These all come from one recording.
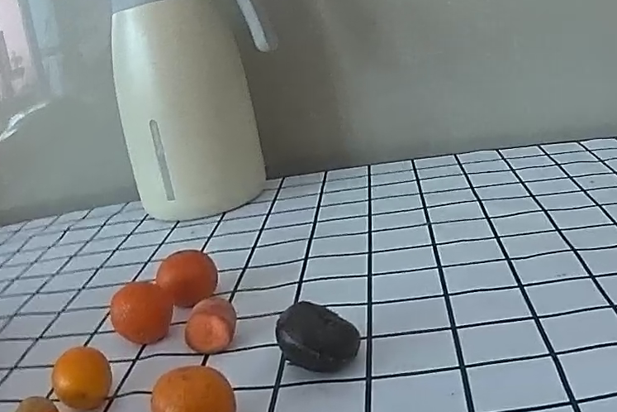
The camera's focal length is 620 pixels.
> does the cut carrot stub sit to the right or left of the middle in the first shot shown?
Left.
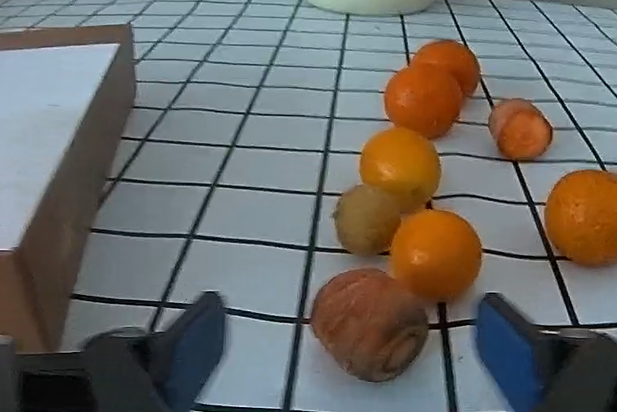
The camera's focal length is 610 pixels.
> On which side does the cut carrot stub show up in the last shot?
Right.
